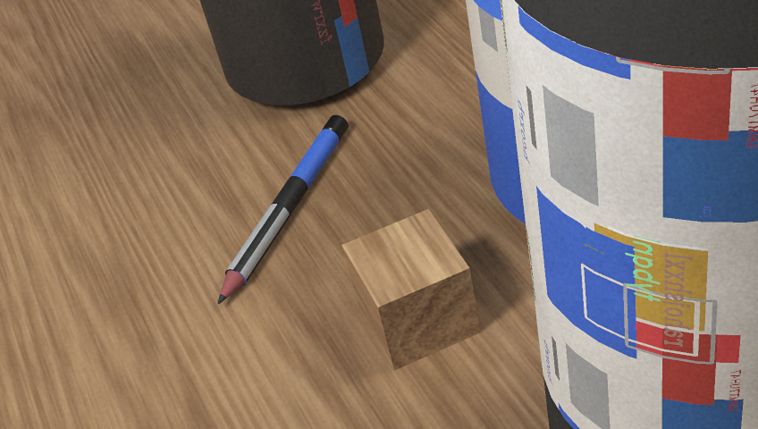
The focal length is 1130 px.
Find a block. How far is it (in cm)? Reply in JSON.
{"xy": [412, 289], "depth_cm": 30.8}
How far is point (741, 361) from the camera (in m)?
0.21
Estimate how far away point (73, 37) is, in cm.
48.5
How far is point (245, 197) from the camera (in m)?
0.39
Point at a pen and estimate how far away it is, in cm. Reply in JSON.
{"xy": [282, 206], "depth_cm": 37.3}
